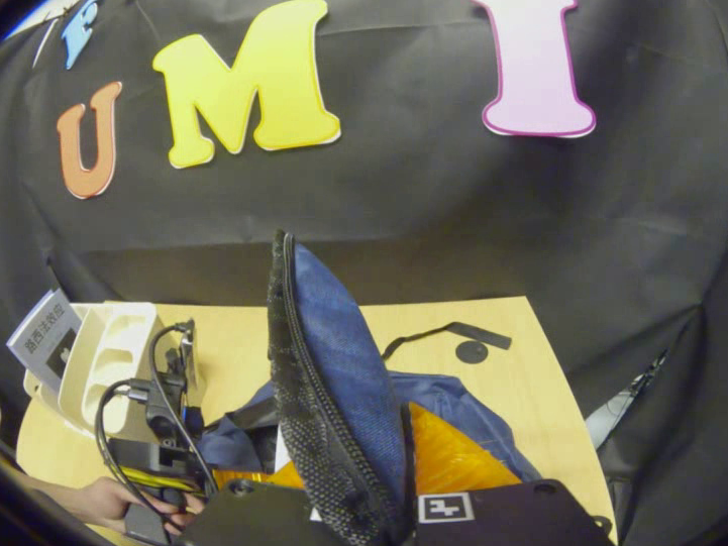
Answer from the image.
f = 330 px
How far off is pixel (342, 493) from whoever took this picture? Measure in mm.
60 millimetres

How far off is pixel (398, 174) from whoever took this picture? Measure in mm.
506 millimetres

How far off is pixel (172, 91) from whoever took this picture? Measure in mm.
453 millimetres

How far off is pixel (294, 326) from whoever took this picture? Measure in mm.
100 millimetres

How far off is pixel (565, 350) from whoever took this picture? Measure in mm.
679 millimetres

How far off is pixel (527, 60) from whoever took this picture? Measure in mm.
357 millimetres

